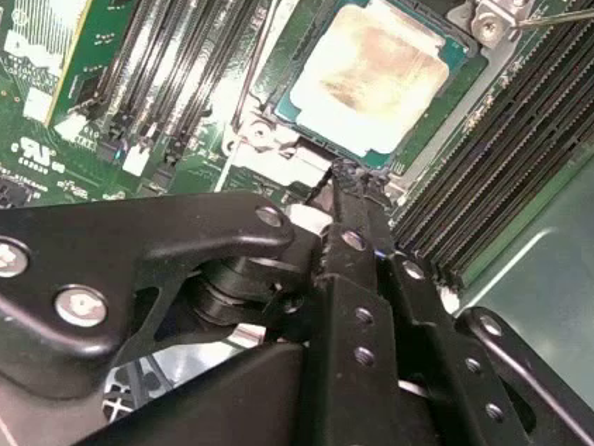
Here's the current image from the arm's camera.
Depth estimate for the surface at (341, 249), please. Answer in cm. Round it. 12 cm.
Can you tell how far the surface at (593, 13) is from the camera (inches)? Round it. 6 in.
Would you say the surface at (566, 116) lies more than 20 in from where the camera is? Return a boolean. False
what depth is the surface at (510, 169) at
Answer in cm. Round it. 21 cm.
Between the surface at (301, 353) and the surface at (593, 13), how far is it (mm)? 130 mm.
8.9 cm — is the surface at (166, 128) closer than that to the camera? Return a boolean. False
